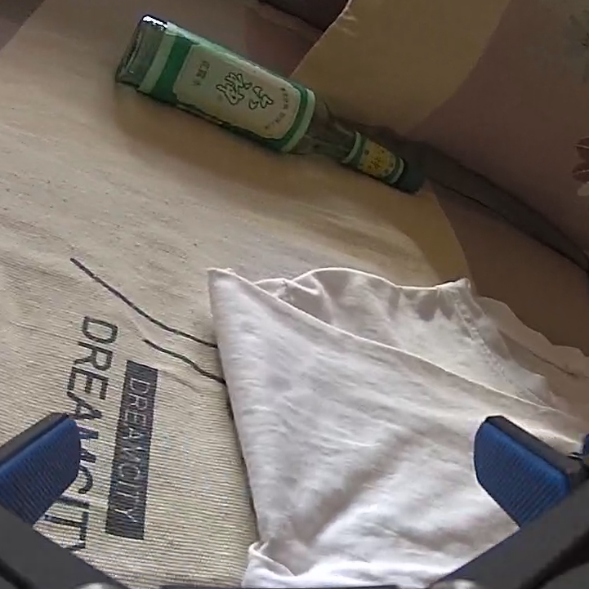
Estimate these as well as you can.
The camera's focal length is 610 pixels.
How much jaw opening does the white label at pixel [253, 102] require?
4.2cm.
Can you tell how far the white label at pixel [253, 102] is from the camera?
38.8cm.
